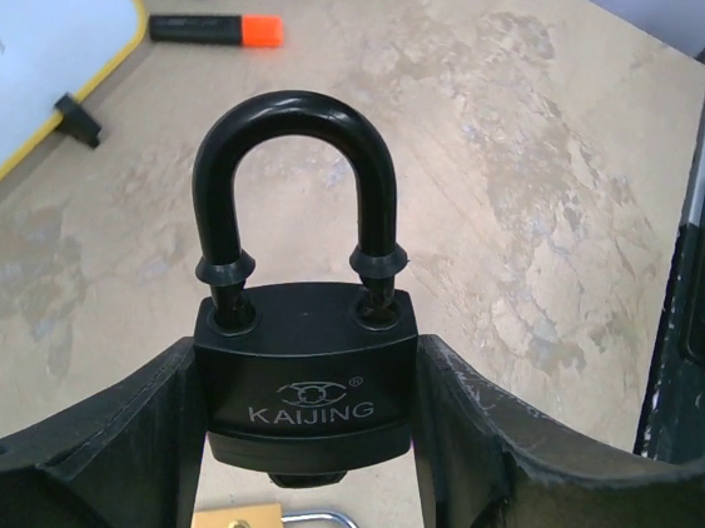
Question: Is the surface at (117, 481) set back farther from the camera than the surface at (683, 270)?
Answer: No.

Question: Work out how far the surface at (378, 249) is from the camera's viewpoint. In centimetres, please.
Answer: Approximately 11.5 cm.

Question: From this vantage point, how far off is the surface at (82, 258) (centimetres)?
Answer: Approximately 34.8 cm.

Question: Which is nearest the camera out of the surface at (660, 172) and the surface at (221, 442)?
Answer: The surface at (221, 442).

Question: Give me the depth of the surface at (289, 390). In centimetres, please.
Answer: Approximately 12.1 cm.

